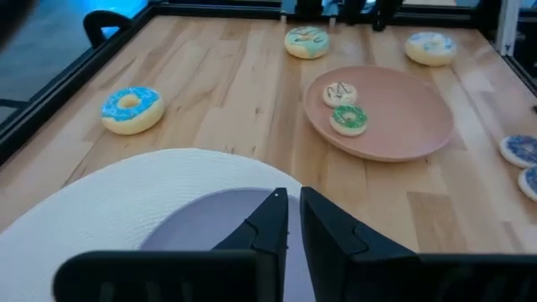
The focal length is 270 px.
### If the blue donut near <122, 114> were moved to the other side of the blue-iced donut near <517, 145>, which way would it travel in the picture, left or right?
right

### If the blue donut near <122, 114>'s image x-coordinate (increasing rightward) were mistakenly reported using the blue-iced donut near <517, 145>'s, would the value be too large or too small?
too large

